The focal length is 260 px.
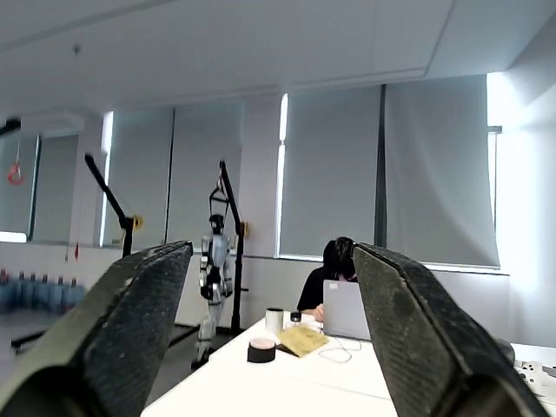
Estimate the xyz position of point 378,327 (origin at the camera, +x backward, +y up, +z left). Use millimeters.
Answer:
(-78, -30, -30)

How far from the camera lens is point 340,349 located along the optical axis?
908 mm

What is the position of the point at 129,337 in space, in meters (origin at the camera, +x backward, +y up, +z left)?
(-0.060, -0.025, 0.034)

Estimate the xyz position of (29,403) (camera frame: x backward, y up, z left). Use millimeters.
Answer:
(-42, -29, 41)

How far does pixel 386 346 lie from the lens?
0.074 metres

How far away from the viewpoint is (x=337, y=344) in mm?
948

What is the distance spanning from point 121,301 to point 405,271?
0.225 ft

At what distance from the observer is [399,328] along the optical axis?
2.63 inches

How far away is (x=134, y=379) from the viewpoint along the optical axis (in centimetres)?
6.1

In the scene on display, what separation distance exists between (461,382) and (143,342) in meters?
0.070

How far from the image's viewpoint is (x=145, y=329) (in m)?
0.066

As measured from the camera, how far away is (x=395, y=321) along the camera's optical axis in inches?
2.68

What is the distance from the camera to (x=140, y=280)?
65 mm

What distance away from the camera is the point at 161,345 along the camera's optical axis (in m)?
0.076

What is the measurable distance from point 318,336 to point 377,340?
959mm

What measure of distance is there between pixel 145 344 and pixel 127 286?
0.056 ft

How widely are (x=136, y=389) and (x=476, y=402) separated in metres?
0.072

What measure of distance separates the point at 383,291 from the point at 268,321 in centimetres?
96.3
